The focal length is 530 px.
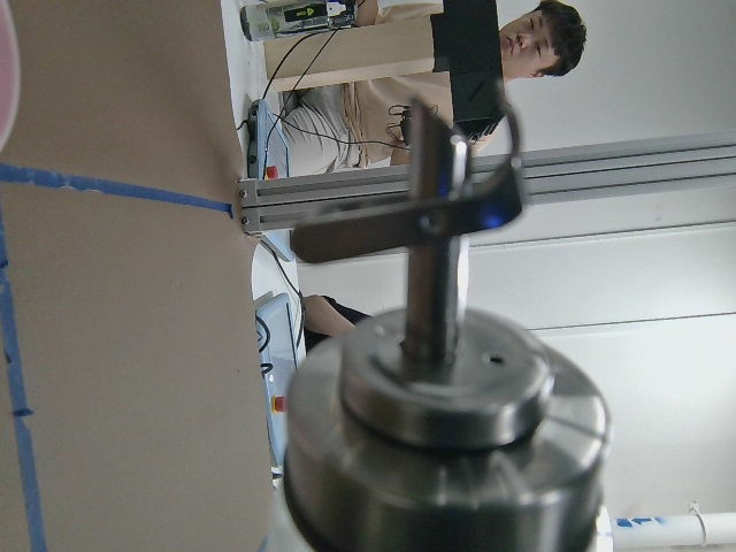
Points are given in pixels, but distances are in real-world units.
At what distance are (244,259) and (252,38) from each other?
27.00 inches

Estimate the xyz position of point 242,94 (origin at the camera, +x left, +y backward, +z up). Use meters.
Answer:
(0.252, -1.051, 0.355)

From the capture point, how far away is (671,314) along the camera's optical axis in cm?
249.1

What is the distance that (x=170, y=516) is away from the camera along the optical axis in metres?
0.423

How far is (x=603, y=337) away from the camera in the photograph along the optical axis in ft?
8.265

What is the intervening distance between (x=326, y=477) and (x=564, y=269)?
2553 millimetres

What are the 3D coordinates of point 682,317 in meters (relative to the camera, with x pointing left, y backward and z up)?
(-1.468, -2.491, -0.205)

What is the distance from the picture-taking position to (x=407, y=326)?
0.495ft

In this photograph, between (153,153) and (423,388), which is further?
(153,153)

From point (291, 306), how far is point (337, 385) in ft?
3.693

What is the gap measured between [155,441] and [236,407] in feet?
0.580

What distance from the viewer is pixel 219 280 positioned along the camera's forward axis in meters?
0.569

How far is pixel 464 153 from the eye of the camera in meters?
0.140

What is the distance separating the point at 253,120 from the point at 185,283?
65.5 centimetres

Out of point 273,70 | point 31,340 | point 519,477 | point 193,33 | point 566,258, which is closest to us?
point 519,477

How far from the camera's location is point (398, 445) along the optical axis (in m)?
0.137

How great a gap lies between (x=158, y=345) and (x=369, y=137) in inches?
55.45

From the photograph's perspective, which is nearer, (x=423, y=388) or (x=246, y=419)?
(x=423, y=388)

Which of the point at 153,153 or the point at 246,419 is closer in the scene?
the point at 153,153

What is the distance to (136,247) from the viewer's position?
40.8 centimetres

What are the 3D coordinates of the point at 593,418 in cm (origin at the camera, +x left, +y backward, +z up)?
(-6.4, -15.1, -4.1)

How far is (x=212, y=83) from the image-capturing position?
1.985 feet

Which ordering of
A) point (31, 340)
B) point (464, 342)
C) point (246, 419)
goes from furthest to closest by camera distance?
point (246, 419), point (31, 340), point (464, 342)
